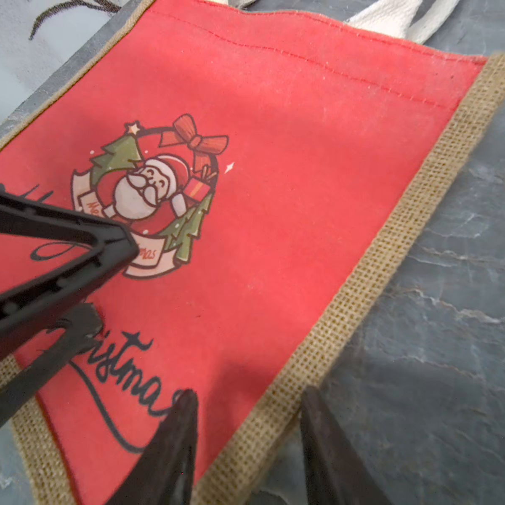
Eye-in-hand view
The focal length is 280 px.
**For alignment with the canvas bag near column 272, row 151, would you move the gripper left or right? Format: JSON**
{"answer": "right"}

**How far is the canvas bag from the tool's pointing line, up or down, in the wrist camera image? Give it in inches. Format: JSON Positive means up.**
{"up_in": 2.4}

